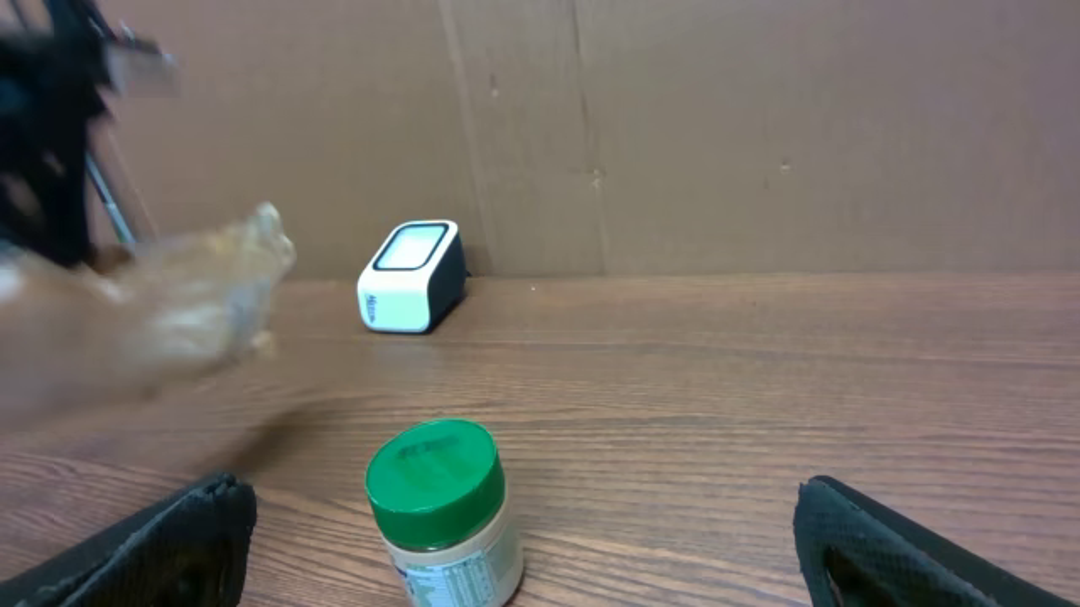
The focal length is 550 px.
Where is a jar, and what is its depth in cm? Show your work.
Position in the image: (436, 481)
Opposite edges: (382, 534), (508, 503)
Size in pixels = sqrt((508 - 382)**2 + (534 - 503)**2) = 130 px
Physical size ~ 6.0 cm
Depth = focal length * physical size / size in pixels = 550 * 6.0 / 130 = 25.4 cm
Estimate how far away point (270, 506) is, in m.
0.38
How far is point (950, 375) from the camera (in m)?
0.39
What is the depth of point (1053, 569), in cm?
25.5
